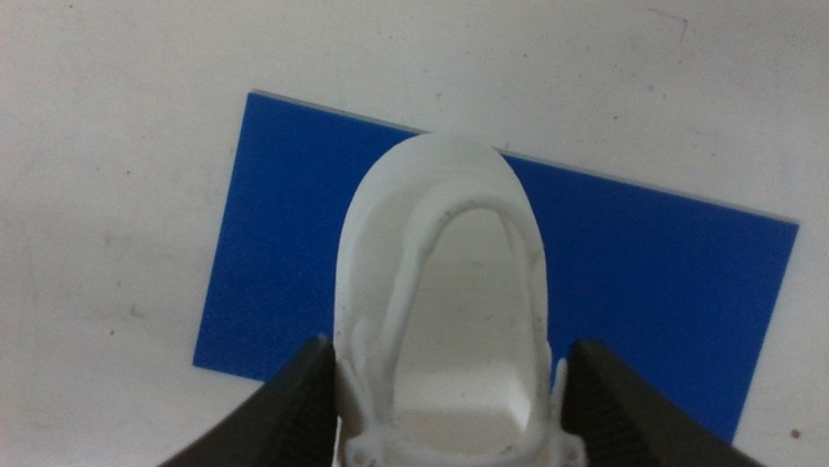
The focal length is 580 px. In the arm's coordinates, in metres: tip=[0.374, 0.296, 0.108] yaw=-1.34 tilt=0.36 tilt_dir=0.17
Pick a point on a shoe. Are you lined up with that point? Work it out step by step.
Shoe: at (447, 299)
Where the gripper would land: (436, 371)
Gap right in the image ~ 0.004 m
Gap up in the image ~ 0.017 m
Image right, in the arm's axes = (cos(yaw), sin(yaw)) = (cos(-1.34), sin(-1.34)) = (0.229, -0.973)
Image up, in the arm's axes = (-sin(yaw), cos(yaw)) = (0.973, 0.229)
Move = gap right * image right + gap up * image up = 0.004 * (0.229, -0.973) + 0.017 * (0.973, 0.229) = (0.017, 0.000) m
Target = tip + move = (0.374, 0.296) + (0.017, 0.000) = (0.391, 0.296) m
Distance to move = sqrt(0.017**2 + 0.000**2) = 0.017 m
Lined up (within 0.02 m)? 0.017 < 0.02, so yes
